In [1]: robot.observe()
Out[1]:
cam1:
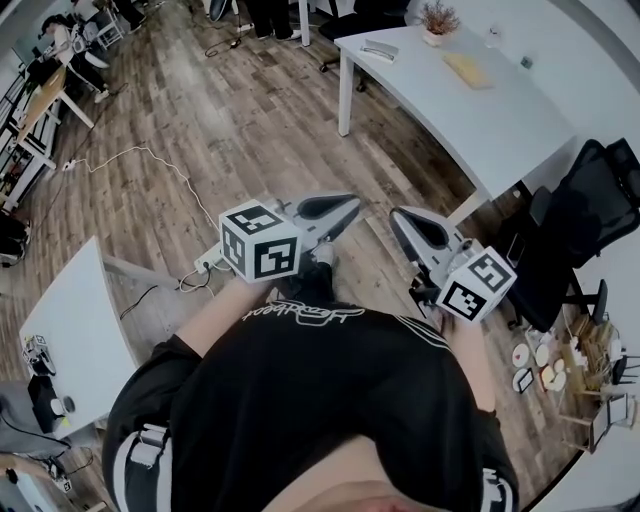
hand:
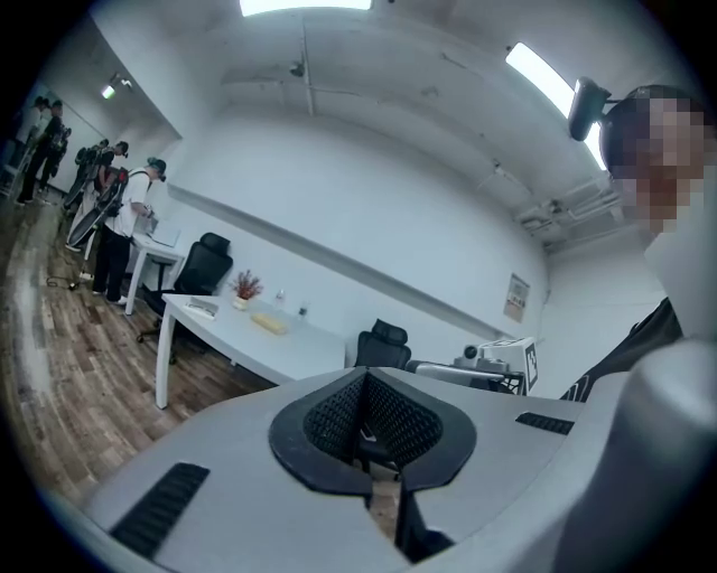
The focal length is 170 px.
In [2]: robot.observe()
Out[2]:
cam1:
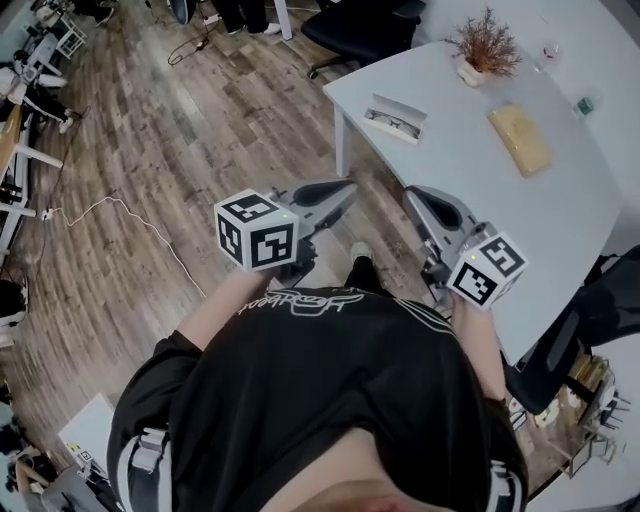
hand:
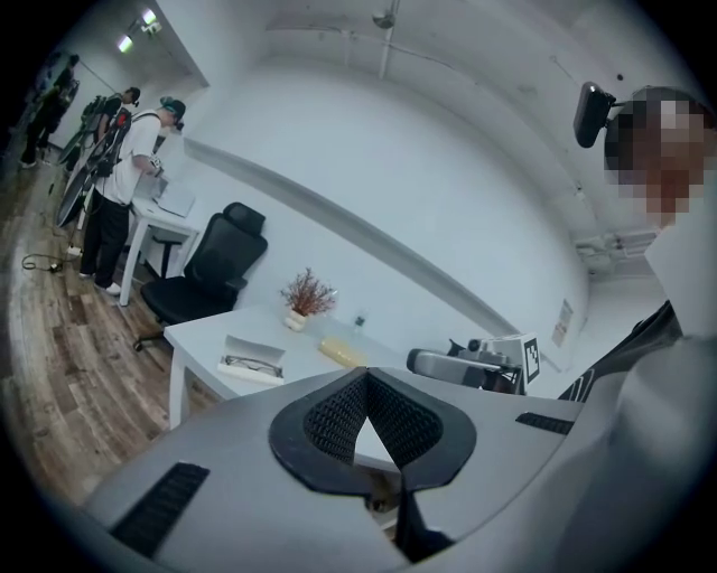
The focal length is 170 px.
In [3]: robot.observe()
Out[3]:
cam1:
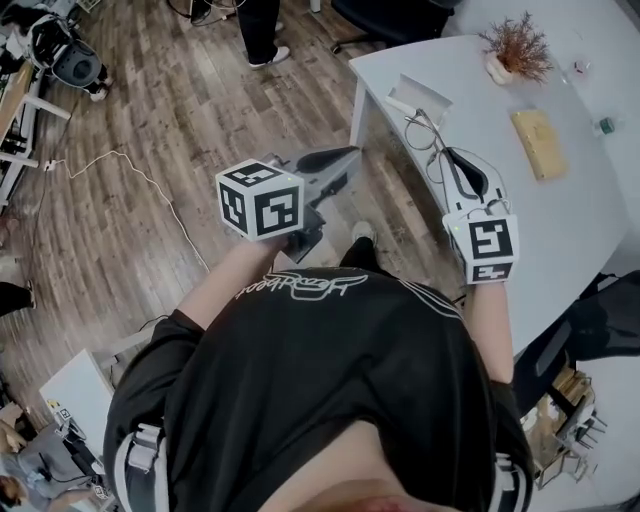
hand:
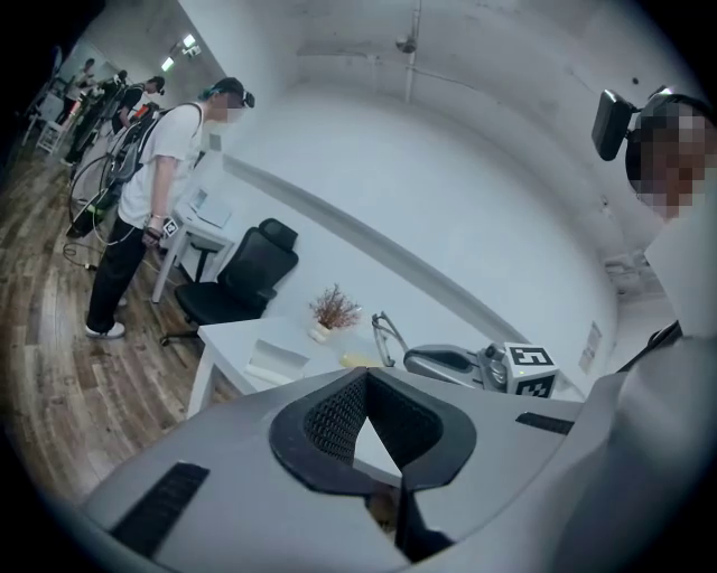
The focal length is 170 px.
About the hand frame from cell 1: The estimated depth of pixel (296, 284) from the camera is 1.57 meters.
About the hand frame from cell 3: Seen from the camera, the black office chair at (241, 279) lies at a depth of 1.17 meters.
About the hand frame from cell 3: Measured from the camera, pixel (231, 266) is 1.15 meters away.
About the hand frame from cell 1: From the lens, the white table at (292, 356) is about 0.76 meters away.
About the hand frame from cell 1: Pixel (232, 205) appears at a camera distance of 1.41 meters.
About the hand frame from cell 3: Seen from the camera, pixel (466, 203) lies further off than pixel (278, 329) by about 0.52 meters.
